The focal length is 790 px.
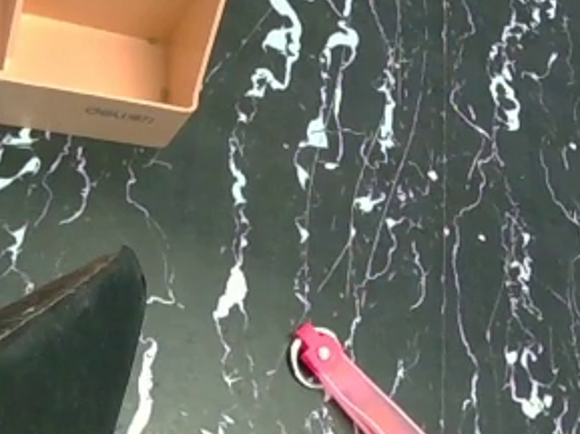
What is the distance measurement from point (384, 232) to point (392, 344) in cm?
6.4

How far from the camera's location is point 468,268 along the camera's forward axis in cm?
46.6

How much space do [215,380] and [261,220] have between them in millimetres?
87

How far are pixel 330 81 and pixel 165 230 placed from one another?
0.469 feet

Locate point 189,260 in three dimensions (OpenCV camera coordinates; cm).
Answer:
(-4.8, 2.0, 39.2)

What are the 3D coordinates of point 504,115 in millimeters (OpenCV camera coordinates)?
(148, -70, 527)

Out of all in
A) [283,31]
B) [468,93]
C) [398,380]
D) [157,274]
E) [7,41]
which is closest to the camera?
[7,41]

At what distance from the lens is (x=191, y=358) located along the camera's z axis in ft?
1.234

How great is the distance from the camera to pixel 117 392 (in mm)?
142

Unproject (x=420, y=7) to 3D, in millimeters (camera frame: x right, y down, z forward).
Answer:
(89, -144, 527)

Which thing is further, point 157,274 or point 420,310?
point 420,310

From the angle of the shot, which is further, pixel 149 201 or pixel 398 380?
pixel 398 380

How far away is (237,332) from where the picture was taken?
0.390 meters

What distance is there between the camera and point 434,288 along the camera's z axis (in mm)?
450

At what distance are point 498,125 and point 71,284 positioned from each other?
43.7 centimetres

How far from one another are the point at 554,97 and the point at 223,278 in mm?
301

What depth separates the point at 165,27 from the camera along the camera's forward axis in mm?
407

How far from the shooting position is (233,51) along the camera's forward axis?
0.447m

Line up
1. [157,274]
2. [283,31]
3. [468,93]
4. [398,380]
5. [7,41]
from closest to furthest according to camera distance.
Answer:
[7,41] < [157,274] < [398,380] < [283,31] < [468,93]

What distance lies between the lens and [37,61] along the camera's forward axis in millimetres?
390

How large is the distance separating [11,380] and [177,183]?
0.303m

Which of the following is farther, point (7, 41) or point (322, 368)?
point (322, 368)

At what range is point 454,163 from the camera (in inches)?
19.27
